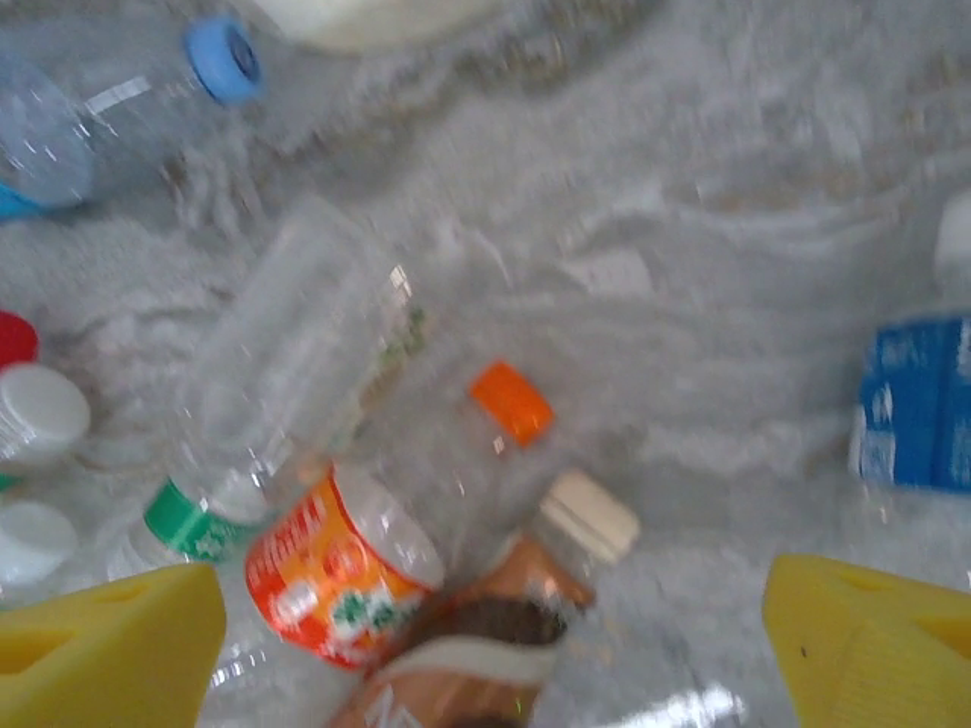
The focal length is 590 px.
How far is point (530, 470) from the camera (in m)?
0.230
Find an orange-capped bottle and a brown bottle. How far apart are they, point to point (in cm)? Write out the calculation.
Orange-capped bottle: pixel (389, 519), depth ≈ 19.2 cm
Brown bottle: pixel (474, 663), depth ≈ 17.8 cm
Offset in the image plane ≈ 4.9 cm
Depth offset = 19.2 - 17.8 = 1.4 cm
Straight-line distance = √(offset in the image plane² + depth offset²) = √(4.9² + 1.4²) = 5.1 cm
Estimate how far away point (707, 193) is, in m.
0.228
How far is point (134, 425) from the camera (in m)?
0.275
